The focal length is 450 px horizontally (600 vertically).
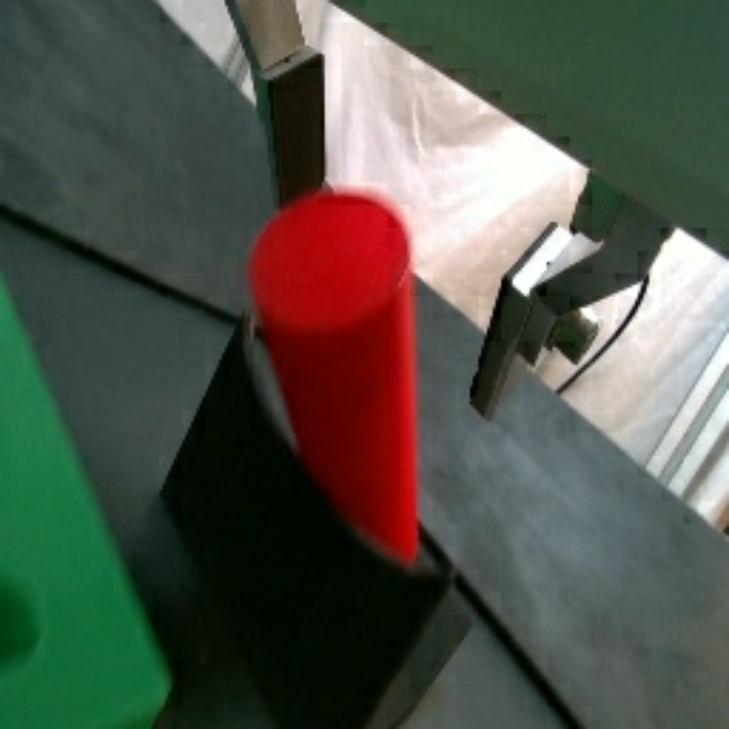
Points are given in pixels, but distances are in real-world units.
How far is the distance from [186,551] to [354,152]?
708mm

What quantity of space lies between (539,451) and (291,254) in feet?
1.16

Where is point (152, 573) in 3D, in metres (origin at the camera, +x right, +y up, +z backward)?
(-0.078, -0.059, -0.169)

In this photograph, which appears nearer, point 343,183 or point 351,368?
point 351,368

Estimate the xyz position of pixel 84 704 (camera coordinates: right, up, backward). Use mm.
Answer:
(-43, -40, -69)

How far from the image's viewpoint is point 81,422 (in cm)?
20.3

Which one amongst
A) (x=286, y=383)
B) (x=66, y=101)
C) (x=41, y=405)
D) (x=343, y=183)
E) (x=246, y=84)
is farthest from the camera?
(x=246, y=84)

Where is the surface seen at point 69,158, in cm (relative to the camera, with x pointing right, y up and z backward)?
(-21.6, 11.9, -33.3)

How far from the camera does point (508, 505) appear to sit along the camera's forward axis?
385 millimetres

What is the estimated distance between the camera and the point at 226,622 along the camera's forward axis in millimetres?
175

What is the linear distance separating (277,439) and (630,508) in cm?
35.6

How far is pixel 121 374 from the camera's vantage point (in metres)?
0.26

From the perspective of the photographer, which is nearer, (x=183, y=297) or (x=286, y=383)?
(x=286, y=383)

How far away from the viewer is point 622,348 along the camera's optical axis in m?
0.53

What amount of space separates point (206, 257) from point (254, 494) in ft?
1.01

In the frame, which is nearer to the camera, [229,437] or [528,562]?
[229,437]

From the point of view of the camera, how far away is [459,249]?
2.110ft

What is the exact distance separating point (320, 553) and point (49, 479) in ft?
0.29

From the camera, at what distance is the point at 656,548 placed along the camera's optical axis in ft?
1.21

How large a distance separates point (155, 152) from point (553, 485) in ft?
1.39

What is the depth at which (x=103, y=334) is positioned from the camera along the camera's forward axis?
27.7cm

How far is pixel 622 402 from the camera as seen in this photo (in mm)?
517

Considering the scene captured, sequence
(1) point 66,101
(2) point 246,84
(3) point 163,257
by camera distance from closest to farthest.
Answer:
(1) point 66,101 → (3) point 163,257 → (2) point 246,84
